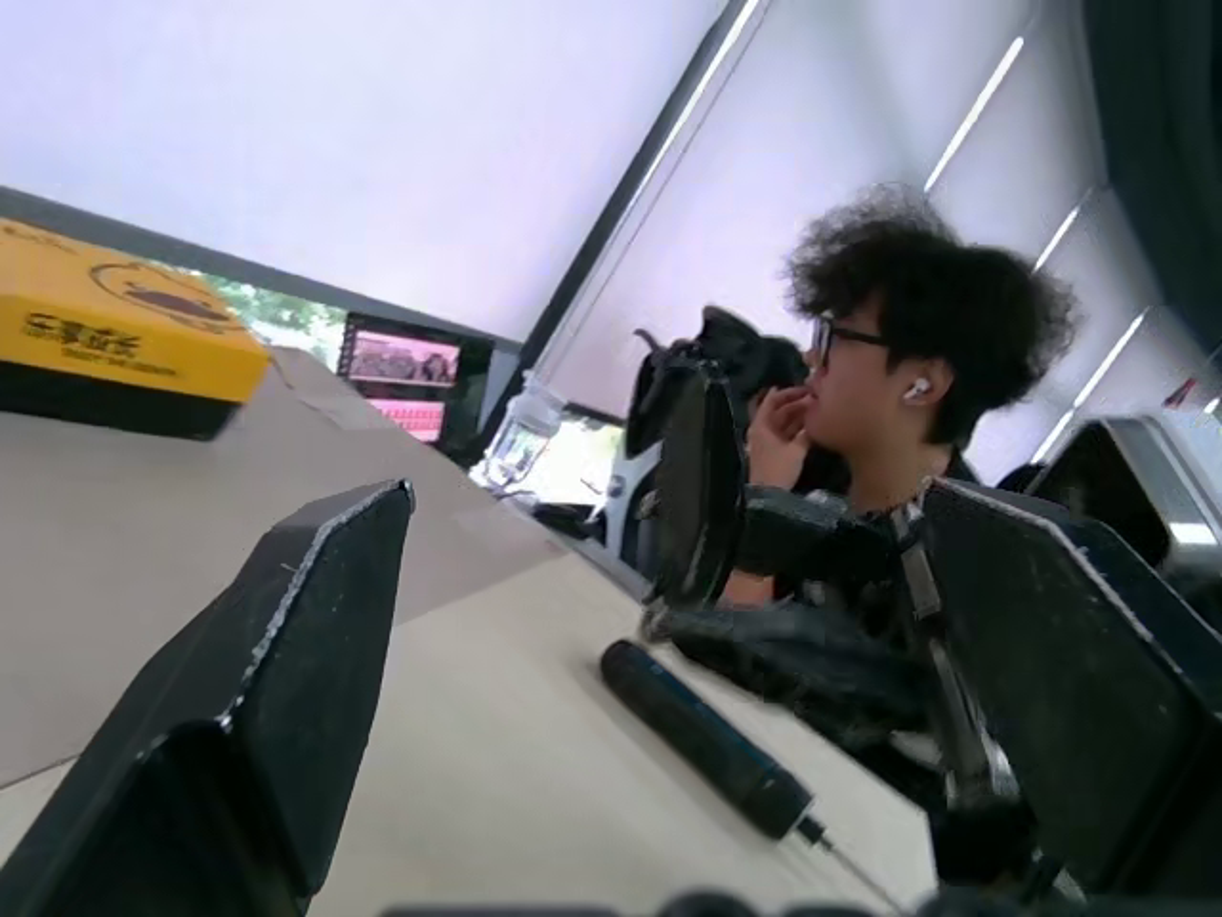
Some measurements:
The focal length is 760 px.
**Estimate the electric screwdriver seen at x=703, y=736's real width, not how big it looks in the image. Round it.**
4 centimetres.

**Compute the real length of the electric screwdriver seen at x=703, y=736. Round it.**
17 centimetres.

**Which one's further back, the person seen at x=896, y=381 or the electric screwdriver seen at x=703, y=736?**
The person.

